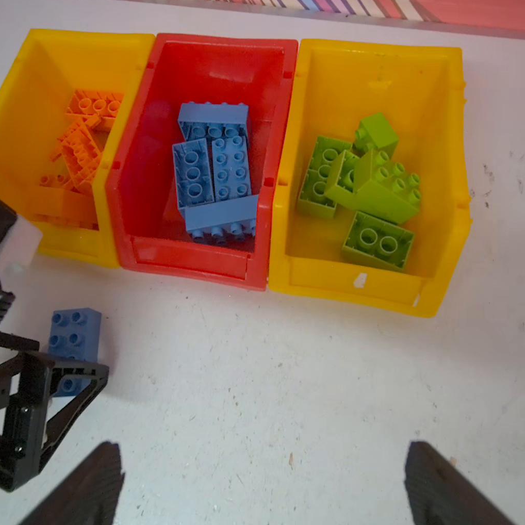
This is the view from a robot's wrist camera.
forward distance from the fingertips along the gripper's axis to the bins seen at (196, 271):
17.6 centimeters
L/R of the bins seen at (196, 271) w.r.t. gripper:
left
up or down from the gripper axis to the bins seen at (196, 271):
down
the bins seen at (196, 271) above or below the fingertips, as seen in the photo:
above
